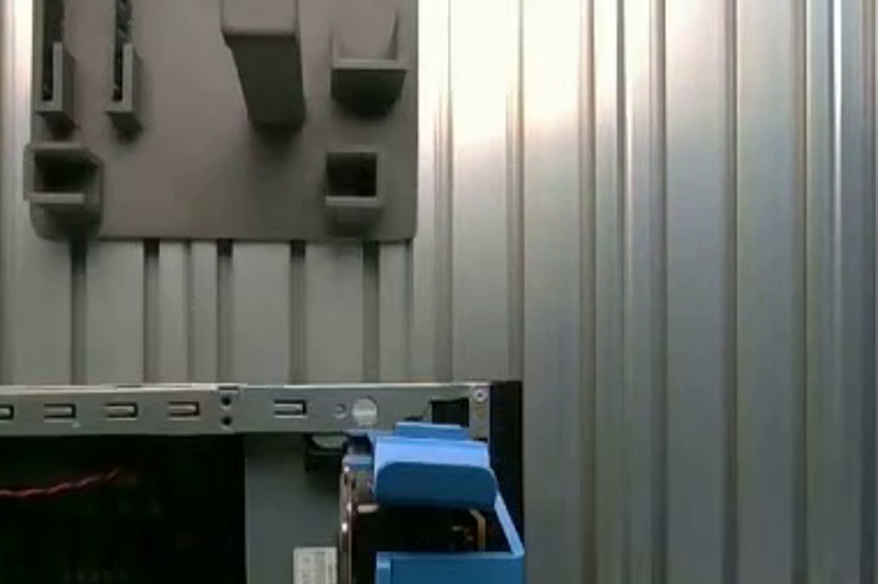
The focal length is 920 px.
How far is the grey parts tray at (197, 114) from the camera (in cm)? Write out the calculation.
True size ≈ 20.1 cm
Edge pixels: (35, 36), (417, 36)
Size in the image = 417 − 35 = 382 px
Depth = focal length × true size / size in the image = 920 × 20.1 / 382 = 48.4 cm
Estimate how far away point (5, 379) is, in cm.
49.6
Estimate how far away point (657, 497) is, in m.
0.51
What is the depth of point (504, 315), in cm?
50.2
